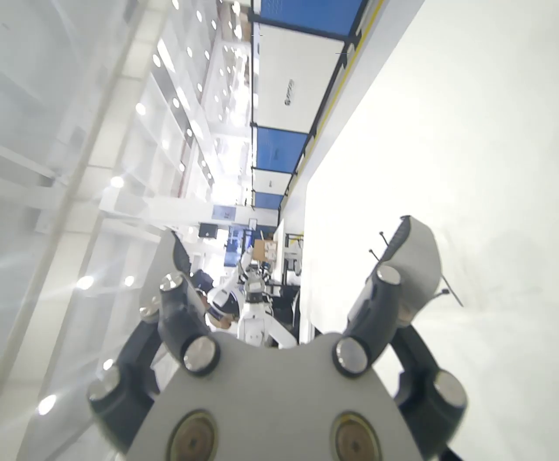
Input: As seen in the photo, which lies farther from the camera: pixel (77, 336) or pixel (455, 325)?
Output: pixel (77, 336)
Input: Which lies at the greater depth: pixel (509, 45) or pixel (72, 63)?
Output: pixel (72, 63)
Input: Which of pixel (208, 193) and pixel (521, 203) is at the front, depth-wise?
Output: pixel (521, 203)
